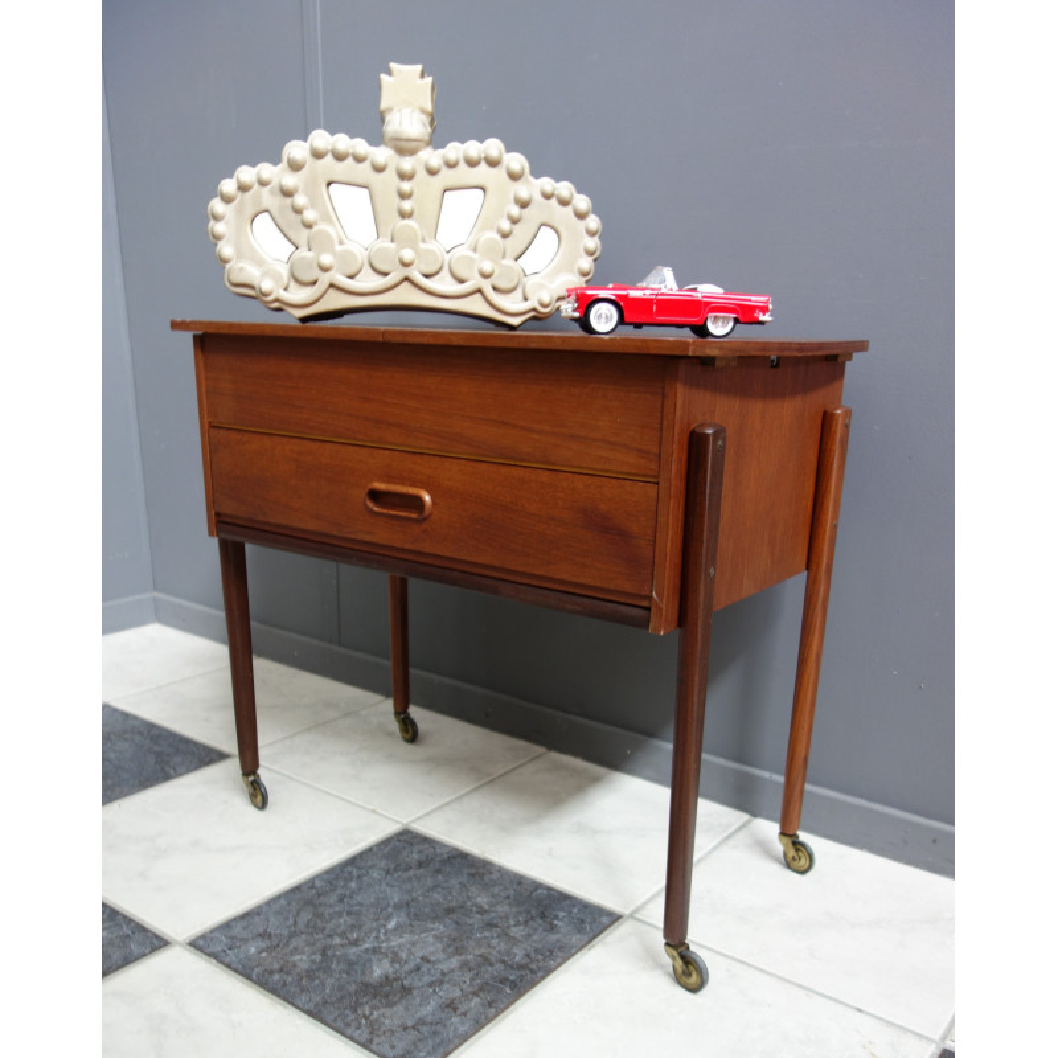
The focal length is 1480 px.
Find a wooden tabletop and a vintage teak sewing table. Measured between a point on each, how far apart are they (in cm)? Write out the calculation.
Wooden tabletop: at (540, 341), depth ≈ 129.8 cm
Vintage teak sewing table: at (537, 495), depth ≈ 134.4 cm
Difference in the image plane ≈ 13.3 cm
Depth difference = 134.4 − 129.8 = 4.6 cm
Distance = √(difference in the image plane² + depth difference²) = √(13.3² + 4.6²) = 14.1 cm
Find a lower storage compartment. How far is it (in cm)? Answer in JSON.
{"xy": [446, 511], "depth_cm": 140.7}
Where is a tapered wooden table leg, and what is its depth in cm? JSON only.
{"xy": [692, 688], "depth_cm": 133.8}
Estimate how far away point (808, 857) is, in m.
1.595
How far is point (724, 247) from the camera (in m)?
1.645
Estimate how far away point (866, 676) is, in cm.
163.1
